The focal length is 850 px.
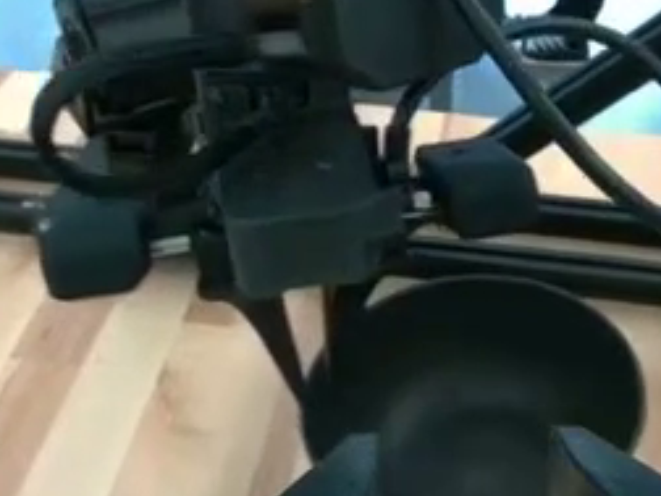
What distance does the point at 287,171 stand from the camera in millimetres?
276

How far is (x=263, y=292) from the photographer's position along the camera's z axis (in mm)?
279

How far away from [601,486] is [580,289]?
45.4 centimetres

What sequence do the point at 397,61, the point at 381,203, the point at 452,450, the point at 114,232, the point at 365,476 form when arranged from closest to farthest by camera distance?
the point at 365,476 → the point at 397,61 → the point at 381,203 → the point at 114,232 → the point at 452,450

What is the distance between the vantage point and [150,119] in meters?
0.496

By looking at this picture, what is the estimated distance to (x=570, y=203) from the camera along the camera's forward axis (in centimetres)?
55.4

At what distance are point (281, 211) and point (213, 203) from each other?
51 mm

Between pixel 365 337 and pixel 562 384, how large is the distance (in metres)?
0.103

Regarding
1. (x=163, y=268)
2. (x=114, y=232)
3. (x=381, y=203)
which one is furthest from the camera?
(x=163, y=268)

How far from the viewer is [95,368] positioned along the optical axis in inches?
19.04

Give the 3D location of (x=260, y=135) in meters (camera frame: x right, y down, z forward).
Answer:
(-0.023, -0.037, 0.290)

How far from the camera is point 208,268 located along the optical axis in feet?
1.054

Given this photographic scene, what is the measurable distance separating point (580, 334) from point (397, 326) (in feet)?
0.300

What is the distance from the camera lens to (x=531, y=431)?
0.423 meters

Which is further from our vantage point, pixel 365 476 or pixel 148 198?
pixel 148 198

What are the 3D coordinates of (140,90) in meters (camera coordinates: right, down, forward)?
(-0.102, -0.084, 0.477)

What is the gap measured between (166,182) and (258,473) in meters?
0.181

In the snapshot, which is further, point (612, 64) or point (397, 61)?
point (612, 64)

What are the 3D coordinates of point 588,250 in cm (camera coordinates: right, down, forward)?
(16.6, 0.2, 53.8)

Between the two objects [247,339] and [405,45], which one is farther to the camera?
[247,339]

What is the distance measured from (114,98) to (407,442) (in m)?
0.244

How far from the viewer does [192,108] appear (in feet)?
1.645

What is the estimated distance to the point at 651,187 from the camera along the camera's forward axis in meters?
0.587
